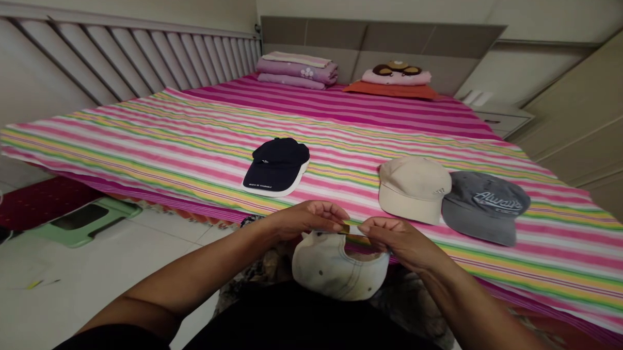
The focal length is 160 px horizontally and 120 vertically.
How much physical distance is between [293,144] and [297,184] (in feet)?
0.521

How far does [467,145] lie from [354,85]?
3.507 ft

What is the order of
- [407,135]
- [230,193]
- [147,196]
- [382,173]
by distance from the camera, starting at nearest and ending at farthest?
[230,193] < [382,173] < [147,196] < [407,135]

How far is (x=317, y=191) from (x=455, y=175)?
0.400 metres

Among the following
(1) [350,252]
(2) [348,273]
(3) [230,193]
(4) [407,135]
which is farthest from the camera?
(4) [407,135]

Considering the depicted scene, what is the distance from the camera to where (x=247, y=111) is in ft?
2.977

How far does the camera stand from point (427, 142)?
755 mm

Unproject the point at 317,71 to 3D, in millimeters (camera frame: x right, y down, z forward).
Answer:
(46, -1123, 1379)

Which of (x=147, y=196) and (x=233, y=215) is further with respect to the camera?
(x=147, y=196)

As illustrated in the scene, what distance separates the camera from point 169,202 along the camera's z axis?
2.088ft

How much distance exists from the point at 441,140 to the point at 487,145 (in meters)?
0.206

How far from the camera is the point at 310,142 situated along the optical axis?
2.190 ft

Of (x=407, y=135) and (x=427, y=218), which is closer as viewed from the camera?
(x=427, y=218)

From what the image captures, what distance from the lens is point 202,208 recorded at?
0.597 meters

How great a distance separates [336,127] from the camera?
0.830m

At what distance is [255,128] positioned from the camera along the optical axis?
748mm

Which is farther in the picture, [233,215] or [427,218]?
[233,215]

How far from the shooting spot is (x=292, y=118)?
0.879m

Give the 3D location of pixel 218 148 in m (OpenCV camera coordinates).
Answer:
(-0.345, -0.130, 0.595)

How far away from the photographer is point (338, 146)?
2.179 feet

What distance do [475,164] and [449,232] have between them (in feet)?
1.440

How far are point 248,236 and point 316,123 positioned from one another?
2.623 ft

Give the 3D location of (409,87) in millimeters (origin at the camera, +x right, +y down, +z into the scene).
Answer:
(763, -900, 1343)
